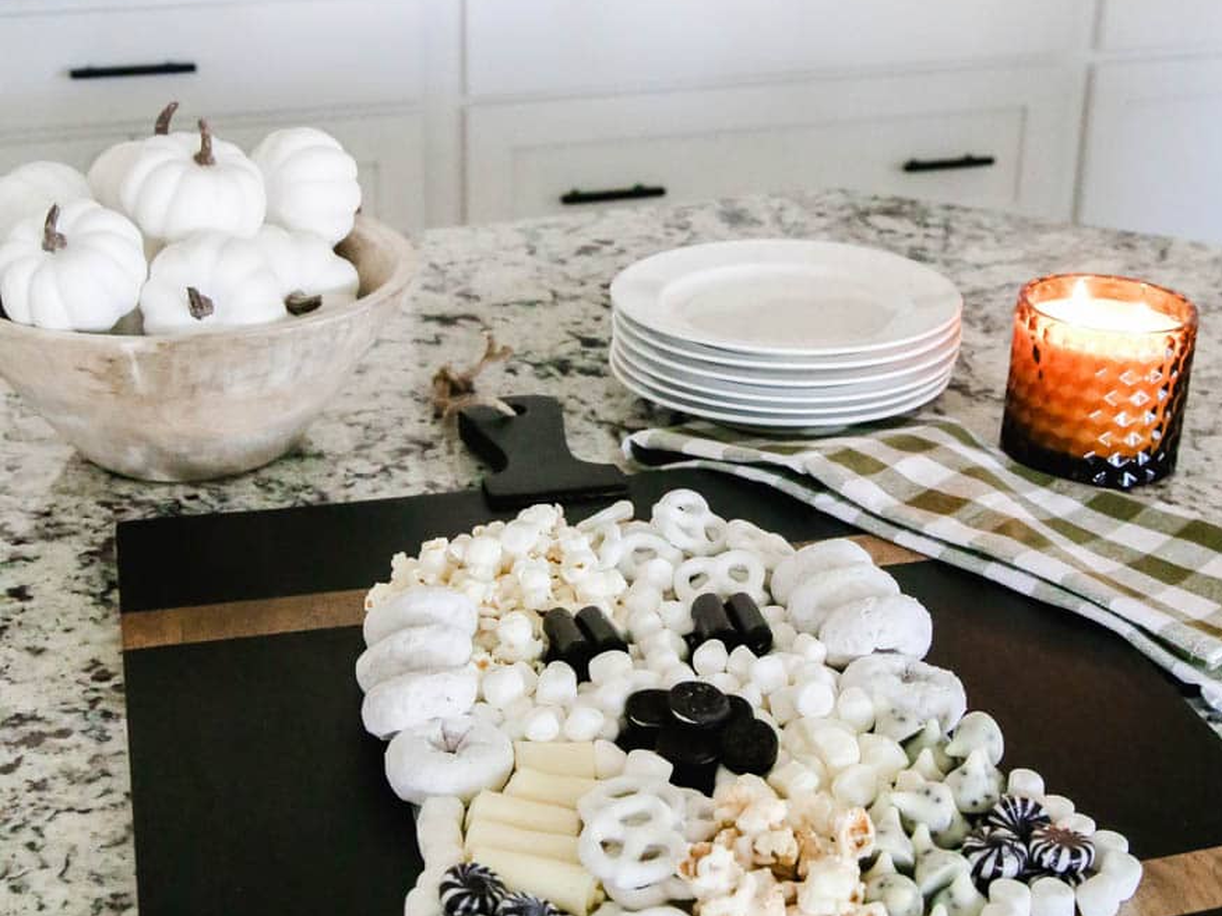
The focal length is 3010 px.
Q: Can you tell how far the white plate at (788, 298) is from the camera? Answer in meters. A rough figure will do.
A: Approx. 1.9 m
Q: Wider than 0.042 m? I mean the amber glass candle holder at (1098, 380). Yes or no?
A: Yes
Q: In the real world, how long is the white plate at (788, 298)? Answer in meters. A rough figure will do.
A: Approx. 0.2 m
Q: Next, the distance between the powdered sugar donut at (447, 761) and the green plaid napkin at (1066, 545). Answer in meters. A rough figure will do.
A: Approx. 0.4 m
